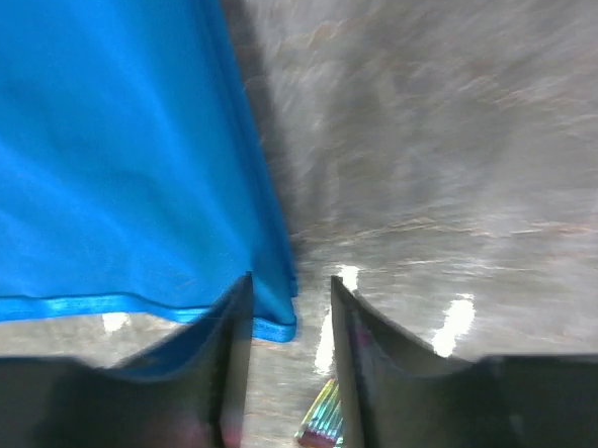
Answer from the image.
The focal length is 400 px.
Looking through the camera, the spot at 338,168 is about 14.1 centimeters away.
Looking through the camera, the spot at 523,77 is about 11.5 centimeters away.
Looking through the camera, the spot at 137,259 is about 18.0 centimeters away.
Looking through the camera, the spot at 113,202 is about 16.0 centimeters away.
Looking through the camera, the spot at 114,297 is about 19.8 centimeters away.
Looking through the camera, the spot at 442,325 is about 17.9 centimeters away.
